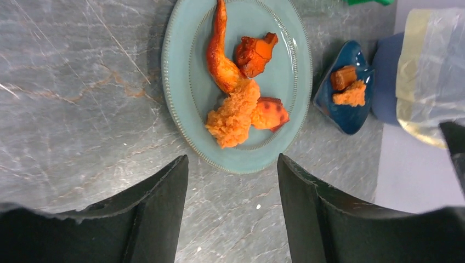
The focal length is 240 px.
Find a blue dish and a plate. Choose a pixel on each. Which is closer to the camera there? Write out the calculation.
Blue dish: pixel (347, 116), depth ≈ 43.4 cm
Plate: pixel (257, 16), depth ≈ 26.9 cm
Comparison: 26.9 < 43.4
Answer: plate
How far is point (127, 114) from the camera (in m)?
0.200
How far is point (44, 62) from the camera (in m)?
0.161
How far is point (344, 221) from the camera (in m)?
0.062
